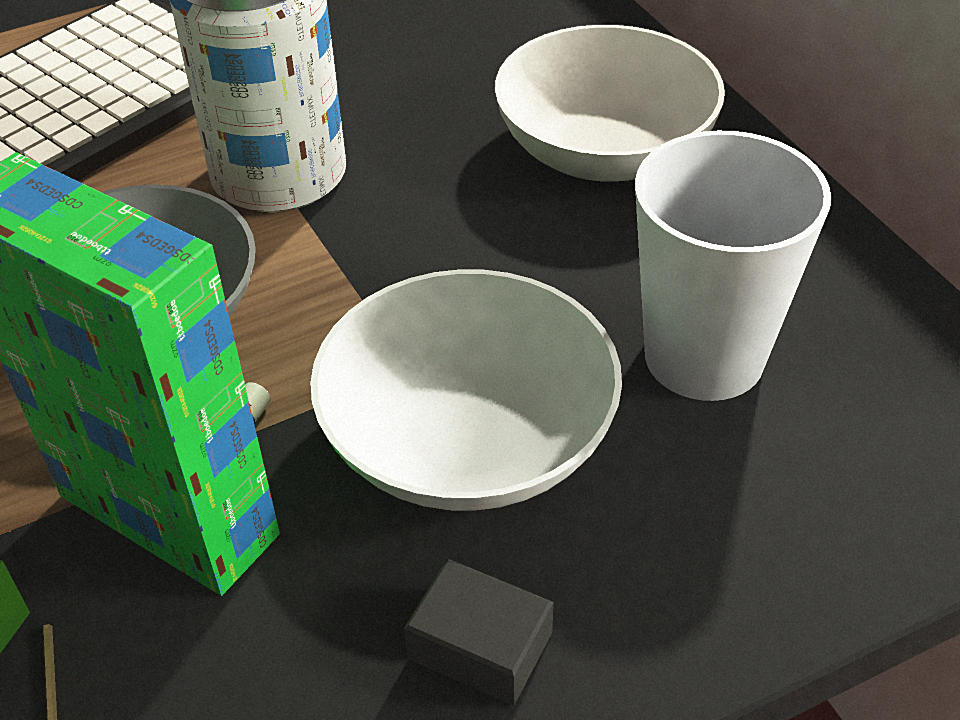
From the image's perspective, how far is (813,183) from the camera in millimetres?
530

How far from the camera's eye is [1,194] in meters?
0.428

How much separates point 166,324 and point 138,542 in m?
0.155

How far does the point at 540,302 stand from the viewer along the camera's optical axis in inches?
22.74

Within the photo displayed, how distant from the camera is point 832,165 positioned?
0.858m

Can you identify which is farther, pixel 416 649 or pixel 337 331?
pixel 337 331

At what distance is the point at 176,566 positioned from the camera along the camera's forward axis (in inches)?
20.29

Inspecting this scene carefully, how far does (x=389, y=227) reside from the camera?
0.670 m

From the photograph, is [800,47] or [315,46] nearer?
[315,46]

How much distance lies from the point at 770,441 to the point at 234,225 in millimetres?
285

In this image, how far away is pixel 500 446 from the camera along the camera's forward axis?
1.823 feet

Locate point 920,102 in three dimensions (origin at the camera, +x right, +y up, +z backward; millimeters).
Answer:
(273, 160, -756)

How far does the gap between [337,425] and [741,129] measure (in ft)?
1.091

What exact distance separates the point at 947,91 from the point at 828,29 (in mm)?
112

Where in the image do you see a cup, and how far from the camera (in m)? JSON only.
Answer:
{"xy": [720, 288], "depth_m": 0.513}

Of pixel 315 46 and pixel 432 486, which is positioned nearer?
pixel 432 486

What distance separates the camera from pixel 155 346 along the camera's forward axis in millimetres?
405

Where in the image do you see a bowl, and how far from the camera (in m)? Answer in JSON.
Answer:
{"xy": [466, 388], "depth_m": 0.581}

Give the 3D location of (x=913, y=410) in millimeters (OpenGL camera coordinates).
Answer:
(203, -24, -571)
